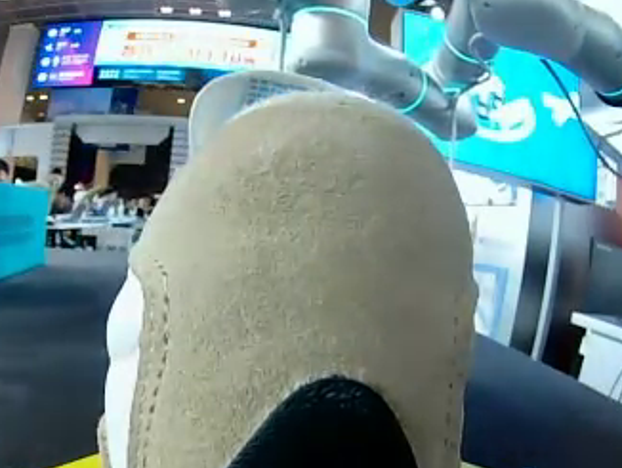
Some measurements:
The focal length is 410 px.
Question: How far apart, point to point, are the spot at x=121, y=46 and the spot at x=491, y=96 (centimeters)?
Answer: It comes to 618.2 centimeters.

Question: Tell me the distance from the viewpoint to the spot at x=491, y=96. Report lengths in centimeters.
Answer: I'd estimate 155.5 centimeters.

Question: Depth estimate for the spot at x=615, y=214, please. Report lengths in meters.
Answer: Depth: 1.745 meters.

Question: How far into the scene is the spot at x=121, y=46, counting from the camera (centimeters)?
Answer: Approximately 568.2 centimeters.

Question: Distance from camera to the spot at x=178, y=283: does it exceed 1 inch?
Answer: Yes

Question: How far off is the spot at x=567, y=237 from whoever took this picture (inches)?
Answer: The depth is 67.9 inches.

